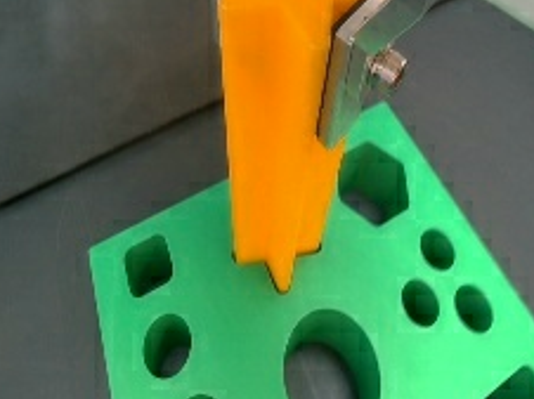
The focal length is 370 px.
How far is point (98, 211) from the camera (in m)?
0.301
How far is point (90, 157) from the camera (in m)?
0.313
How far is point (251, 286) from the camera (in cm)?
22.2
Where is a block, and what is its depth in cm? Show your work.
Location: (438, 345)
Edge pixels: (93, 275), (502, 275)
Apparent span = 502 - 93 = 409 px
True span ~ 25.1 cm
Depth = focal length * true span / apparent span = 370 * 25.1 / 409 = 22.7 cm
